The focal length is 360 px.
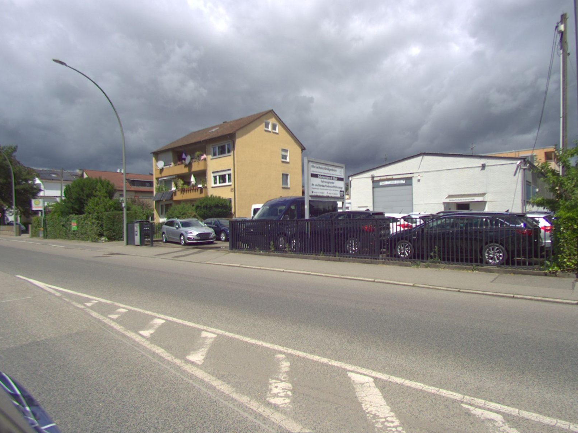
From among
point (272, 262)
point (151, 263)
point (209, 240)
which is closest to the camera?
point (272, 262)

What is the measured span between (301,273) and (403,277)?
2855 millimetres

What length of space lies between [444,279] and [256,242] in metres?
8.22

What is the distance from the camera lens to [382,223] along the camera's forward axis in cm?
1094

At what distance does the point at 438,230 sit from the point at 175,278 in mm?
7317

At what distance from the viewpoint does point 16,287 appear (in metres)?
8.44

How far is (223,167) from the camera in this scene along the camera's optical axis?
3513cm

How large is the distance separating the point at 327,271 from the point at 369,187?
83.0 ft

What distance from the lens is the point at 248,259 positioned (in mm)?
13616

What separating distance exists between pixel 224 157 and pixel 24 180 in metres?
29.9

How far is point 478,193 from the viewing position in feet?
91.4

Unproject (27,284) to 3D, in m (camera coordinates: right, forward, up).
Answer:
(-6.35, 9.07, -1.60)

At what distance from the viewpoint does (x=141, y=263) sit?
44.4 feet

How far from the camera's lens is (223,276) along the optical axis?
10.1 m

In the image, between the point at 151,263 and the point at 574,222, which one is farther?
the point at 151,263

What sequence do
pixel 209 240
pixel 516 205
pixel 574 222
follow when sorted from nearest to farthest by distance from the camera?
pixel 574 222, pixel 209 240, pixel 516 205

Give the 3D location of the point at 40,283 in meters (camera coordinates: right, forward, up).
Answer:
(-6.17, 9.26, -1.61)

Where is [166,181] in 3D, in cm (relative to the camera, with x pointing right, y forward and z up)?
(-1410, 4225, 391)

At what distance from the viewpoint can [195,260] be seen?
14.5 metres

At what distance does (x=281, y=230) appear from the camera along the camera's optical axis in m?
13.9

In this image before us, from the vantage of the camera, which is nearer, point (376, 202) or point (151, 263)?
point (151, 263)

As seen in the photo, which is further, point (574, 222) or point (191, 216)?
point (191, 216)

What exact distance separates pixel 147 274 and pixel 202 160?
27526 millimetres
